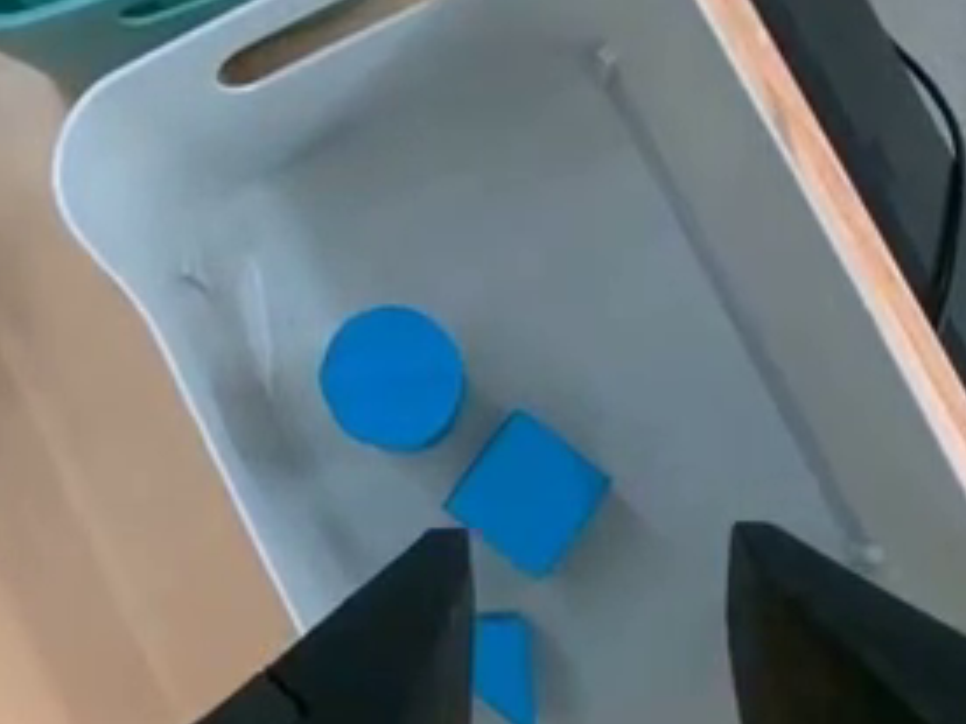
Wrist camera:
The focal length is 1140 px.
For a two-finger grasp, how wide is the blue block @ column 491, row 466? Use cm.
3.1 centimetres
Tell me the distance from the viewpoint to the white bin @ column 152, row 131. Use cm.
25.7 centimetres
